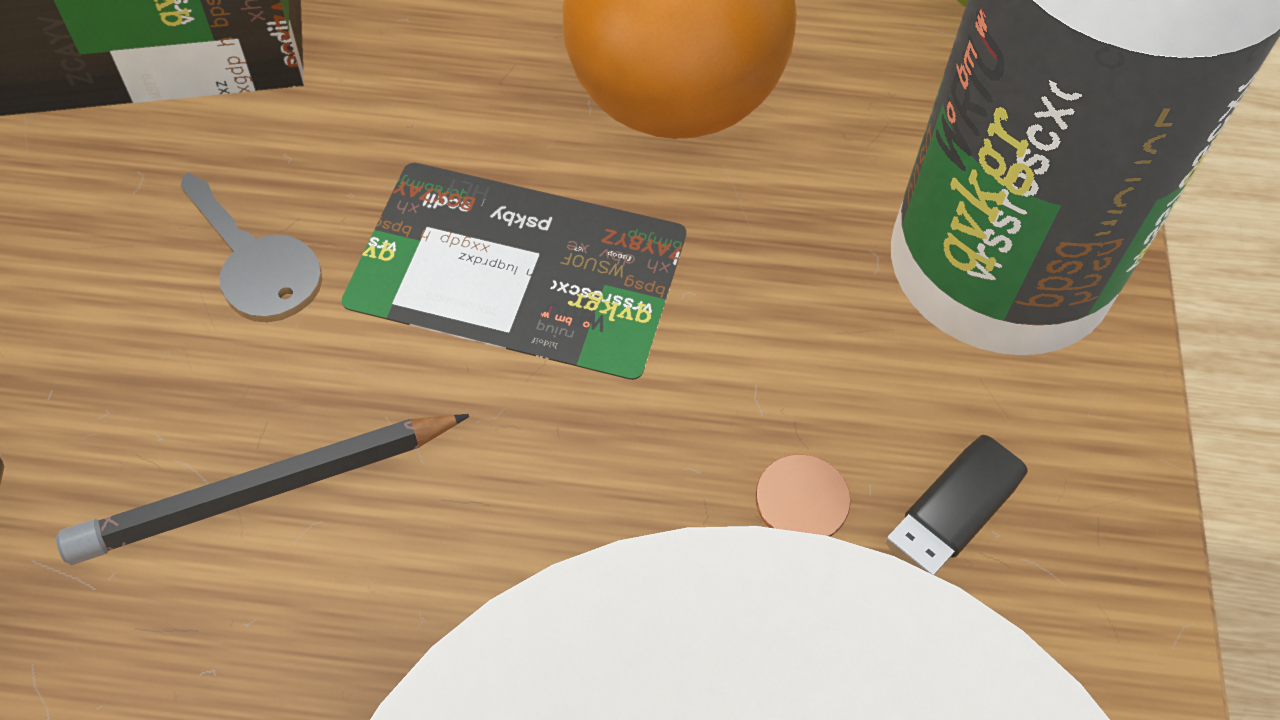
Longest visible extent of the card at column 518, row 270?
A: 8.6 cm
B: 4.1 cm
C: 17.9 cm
A: 8.6 cm
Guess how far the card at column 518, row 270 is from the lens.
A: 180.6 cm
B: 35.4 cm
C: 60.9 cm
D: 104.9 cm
B: 35.4 cm
